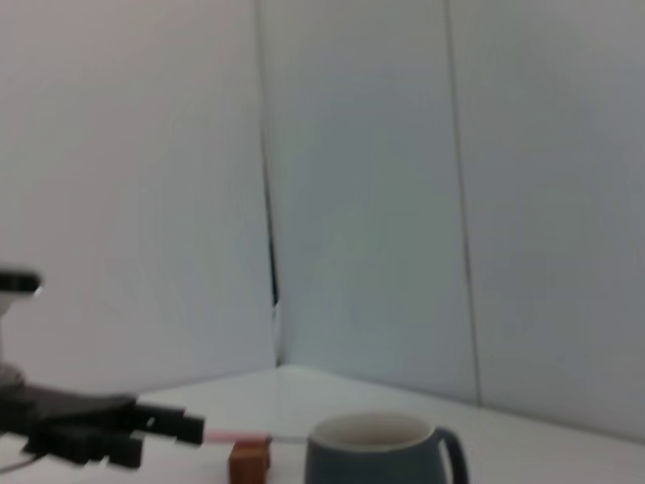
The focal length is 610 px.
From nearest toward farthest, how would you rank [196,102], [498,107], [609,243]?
[609,243] → [498,107] → [196,102]

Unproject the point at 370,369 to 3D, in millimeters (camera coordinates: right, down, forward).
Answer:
(58, 179, 865)

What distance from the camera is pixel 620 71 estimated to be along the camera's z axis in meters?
0.56

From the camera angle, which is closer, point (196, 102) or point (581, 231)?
point (581, 231)

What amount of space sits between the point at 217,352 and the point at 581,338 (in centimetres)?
55.3

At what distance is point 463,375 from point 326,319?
262 millimetres

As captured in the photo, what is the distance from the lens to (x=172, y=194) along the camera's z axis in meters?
0.92

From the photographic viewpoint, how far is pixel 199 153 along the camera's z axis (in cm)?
95.1

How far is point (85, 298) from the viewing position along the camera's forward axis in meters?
0.84

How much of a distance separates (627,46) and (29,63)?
715mm

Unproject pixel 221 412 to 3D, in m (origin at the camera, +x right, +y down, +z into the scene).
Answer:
(-0.132, 0.207, 0.747)

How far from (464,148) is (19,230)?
0.57 metres

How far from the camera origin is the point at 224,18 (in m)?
0.99

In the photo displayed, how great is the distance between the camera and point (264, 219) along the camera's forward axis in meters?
1.02

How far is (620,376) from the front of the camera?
58.6 centimetres

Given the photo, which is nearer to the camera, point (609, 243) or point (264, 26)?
point (609, 243)

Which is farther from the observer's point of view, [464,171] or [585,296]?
[464,171]

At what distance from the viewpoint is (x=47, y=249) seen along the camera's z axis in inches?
32.26

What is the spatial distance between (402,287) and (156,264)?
368mm

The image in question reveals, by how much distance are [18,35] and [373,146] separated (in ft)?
1.60

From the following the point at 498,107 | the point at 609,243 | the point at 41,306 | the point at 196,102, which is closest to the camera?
the point at 609,243

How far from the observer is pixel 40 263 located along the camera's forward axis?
0.81m

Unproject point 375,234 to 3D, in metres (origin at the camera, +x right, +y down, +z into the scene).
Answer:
(0.063, -0.012, 0.835)
